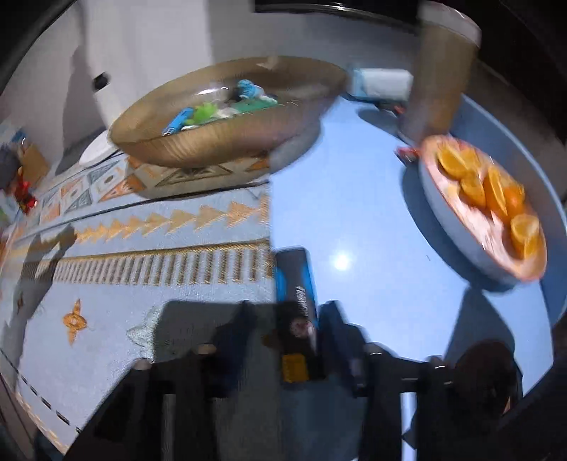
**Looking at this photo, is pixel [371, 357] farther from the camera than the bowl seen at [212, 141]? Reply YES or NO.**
NO.

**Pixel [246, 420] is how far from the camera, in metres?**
0.093 m.

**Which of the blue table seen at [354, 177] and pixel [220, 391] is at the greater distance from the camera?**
The blue table seen at [354, 177].

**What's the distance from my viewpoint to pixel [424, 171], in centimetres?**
14.8 cm.

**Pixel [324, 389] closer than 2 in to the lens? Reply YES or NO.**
NO.

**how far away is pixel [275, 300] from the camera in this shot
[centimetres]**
12.9 cm.

